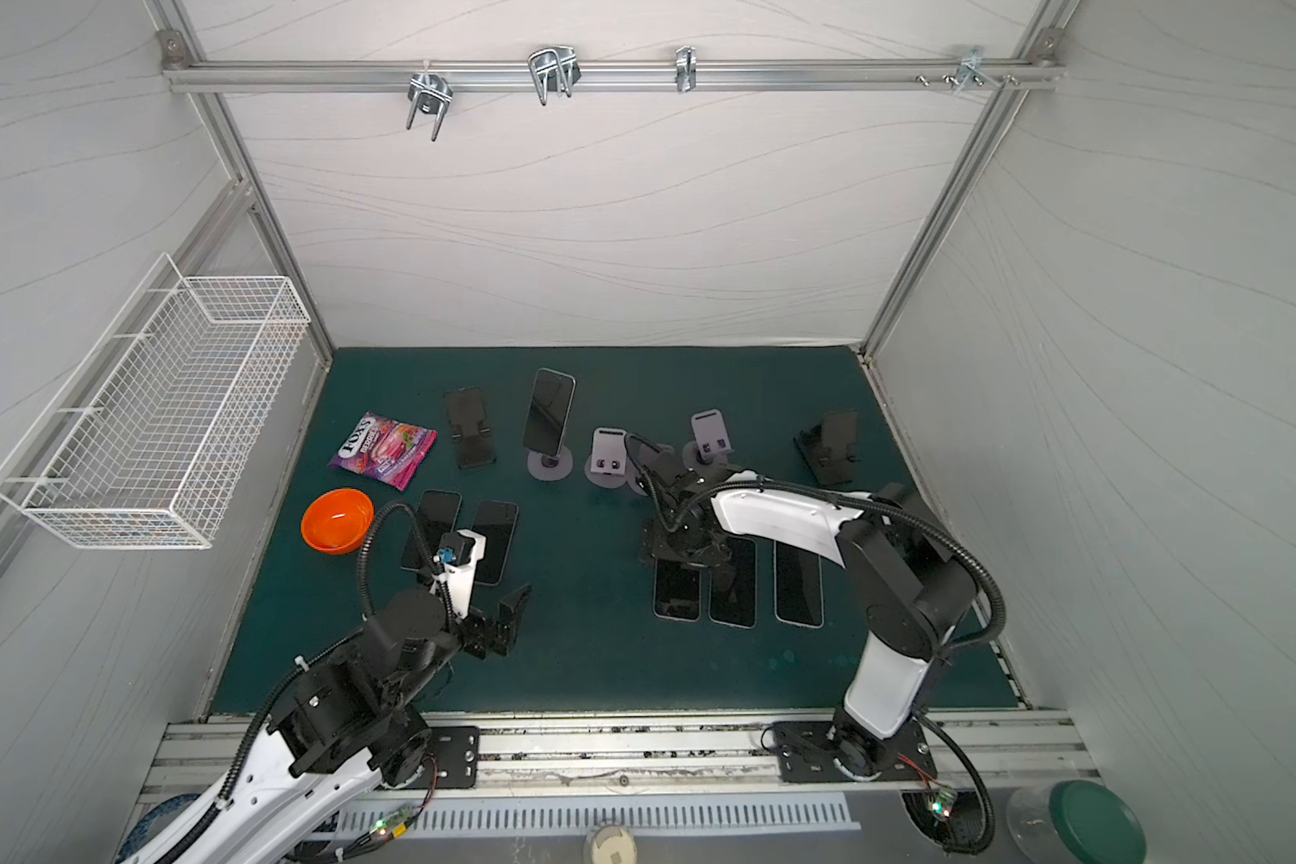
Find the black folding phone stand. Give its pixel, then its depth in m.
(474, 426), 1.044 m
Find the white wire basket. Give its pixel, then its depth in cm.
(167, 411), 72.4 cm
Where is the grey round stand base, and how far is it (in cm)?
(544, 466), 105.4 cm
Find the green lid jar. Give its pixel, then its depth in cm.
(1074, 828), 61.9 cm
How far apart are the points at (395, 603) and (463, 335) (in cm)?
75.7
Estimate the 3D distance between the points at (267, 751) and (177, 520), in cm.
23.1
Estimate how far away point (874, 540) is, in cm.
49.6
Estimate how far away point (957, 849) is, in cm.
68.6
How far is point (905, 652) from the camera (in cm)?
50.9
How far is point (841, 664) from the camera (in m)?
0.838
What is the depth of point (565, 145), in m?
0.927
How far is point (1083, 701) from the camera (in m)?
0.766
